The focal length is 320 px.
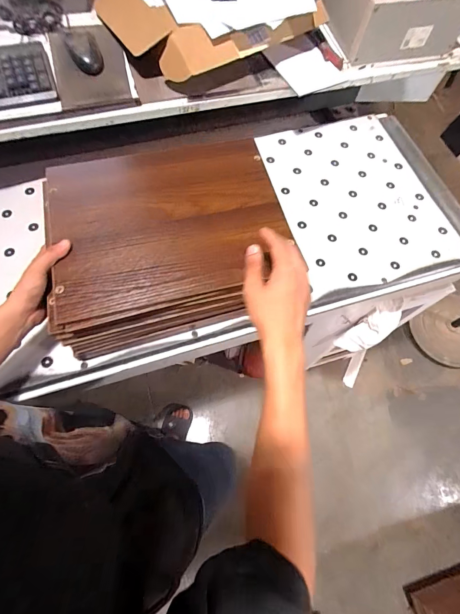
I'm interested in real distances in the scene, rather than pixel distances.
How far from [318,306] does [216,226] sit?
0.260 m

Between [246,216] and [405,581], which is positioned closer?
[246,216]

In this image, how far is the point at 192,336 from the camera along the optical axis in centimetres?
60.9

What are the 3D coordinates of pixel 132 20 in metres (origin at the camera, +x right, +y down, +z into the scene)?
(-0.233, -0.686, 0.774)

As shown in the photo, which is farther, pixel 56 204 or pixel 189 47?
pixel 189 47

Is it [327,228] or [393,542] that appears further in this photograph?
[393,542]

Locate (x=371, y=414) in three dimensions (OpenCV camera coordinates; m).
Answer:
(0.625, 0.472, 1.424)

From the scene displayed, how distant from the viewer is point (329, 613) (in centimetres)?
121.7

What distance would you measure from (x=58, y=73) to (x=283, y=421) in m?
0.854

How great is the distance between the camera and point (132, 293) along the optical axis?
490mm

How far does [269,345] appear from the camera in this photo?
376 mm

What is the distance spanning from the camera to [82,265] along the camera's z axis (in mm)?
501

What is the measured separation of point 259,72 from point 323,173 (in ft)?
0.865

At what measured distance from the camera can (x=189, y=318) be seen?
1.829 ft

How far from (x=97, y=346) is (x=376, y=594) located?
143.3 cm

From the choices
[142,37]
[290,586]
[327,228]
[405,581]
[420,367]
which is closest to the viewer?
[290,586]

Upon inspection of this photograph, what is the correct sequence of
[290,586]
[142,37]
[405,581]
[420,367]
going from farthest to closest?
[420,367]
[405,581]
[142,37]
[290,586]

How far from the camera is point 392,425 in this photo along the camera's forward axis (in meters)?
1.378

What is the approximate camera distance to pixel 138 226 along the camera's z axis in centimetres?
54.3

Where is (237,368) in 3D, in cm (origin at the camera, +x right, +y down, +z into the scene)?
(3.4, 29.1, 154.3)

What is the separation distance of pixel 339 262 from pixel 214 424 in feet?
3.344

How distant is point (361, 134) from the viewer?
81.9 cm
